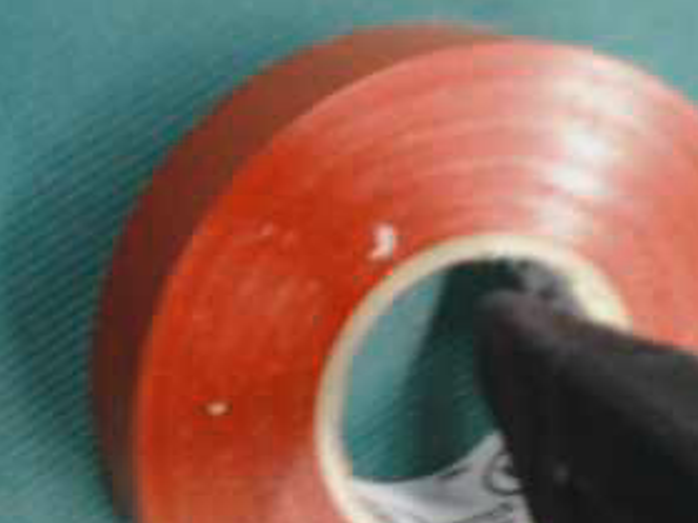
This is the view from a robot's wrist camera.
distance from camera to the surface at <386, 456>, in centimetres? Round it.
19 cm
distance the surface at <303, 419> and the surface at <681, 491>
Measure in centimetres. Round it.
5 cm
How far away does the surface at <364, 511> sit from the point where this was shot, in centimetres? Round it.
17 cm
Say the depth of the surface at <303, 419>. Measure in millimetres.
160 mm
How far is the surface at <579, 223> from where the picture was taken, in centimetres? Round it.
17 cm
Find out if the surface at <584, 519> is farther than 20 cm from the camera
nope
